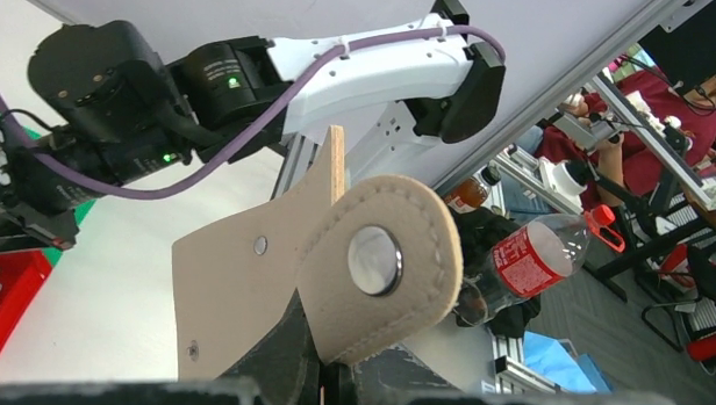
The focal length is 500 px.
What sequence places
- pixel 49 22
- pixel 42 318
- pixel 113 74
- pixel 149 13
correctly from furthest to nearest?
pixel 149 13
pixel 49 22
pixel 42 318
pixel 113 74

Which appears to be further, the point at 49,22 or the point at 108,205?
the point at 49,22

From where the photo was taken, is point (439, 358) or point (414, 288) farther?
point (439, 358)

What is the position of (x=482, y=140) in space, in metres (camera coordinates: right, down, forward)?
(0.230, -0.113, 0.945)

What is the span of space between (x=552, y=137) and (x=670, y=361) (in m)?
2.47

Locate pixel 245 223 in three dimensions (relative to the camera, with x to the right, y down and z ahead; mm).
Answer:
(-44, 8, 197)

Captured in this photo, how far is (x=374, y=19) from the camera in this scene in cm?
81.7

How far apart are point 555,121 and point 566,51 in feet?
0.75

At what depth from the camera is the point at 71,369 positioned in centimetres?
50.7

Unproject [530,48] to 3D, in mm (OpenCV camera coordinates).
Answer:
(277, -248, 826)

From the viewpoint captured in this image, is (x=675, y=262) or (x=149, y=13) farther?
(x=675, y=262)

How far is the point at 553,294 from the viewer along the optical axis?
295.1 cm

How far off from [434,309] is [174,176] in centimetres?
72.1

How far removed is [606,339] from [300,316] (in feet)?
11.08

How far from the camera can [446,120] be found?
50.9 centimetres

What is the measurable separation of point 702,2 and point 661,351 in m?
3.24

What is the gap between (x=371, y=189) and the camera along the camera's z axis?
0.275ft

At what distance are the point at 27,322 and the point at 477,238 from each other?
75.2 centimetres

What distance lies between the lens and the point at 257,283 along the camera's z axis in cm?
17.7

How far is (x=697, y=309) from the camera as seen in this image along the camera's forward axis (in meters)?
3.84

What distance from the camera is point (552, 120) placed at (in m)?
1.03

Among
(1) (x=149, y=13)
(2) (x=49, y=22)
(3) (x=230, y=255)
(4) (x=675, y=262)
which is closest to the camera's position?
(3) (x=230, y=255)

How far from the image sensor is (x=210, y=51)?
0.37 meters
